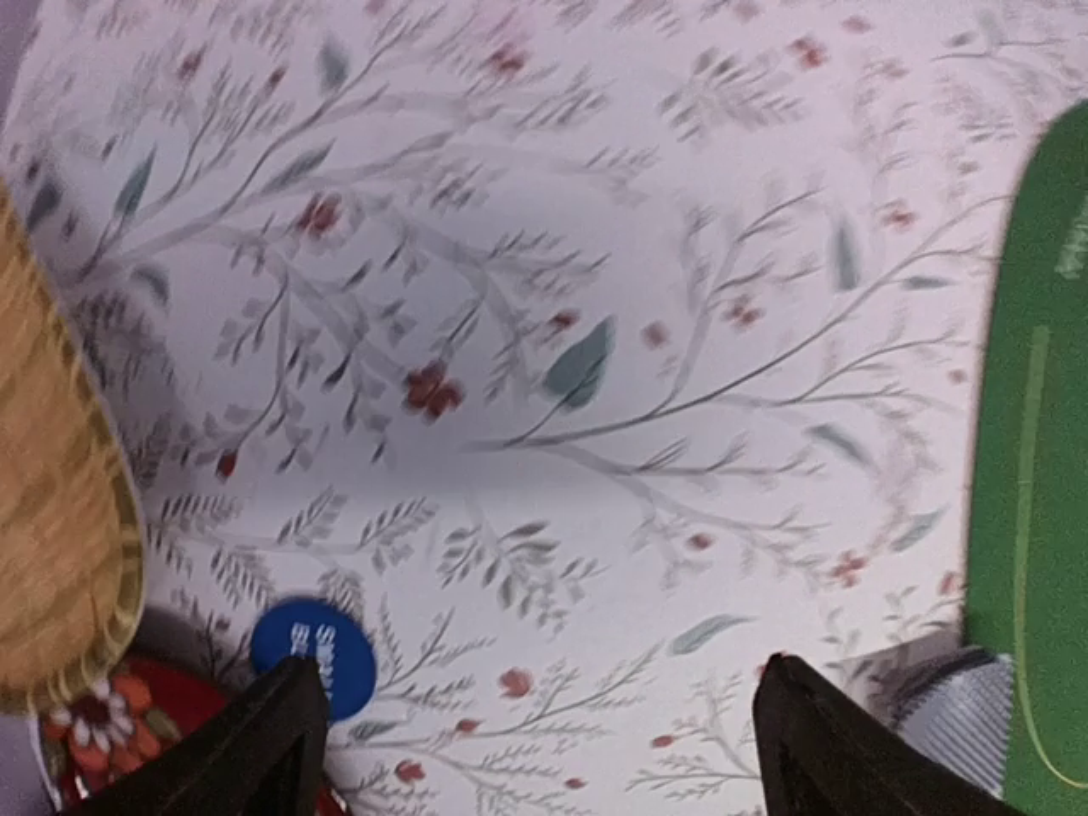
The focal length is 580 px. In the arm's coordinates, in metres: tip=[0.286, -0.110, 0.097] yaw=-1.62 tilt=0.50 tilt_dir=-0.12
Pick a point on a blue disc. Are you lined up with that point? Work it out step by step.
Blue disc: pixel (303, 628)
Spot straight below the gripper: (531, 571)
Offset right in the picture ≈ -0.081 m
Offset up in the picture ≈ -0.023 m
Picture right, in the arm's axes = (cos(yaw), sin(yaw)) = (cos(-1.62), sin(-1.62)) = (-0.049, -0.999)
Picture up, in the arm's axes = (-sin(yaw), cos(yaw)) = (0.999, -0.049)
Move = offset right × picture right + offset up × picture up = -0.081 × (-0.049, -0.999) + (-0.023) × (0.999, -0.049) = (-0.019, 0.082) m
Goal = tip + move = (0.286, -0.110) + (-0.019, 0.082) = (0.267, -0.028) m
Length of the move = √((-0.019)² + 0.082²) = 0.084 m
Lined up (within 0.02 m)? 0.084 ≥ 0.02, so no
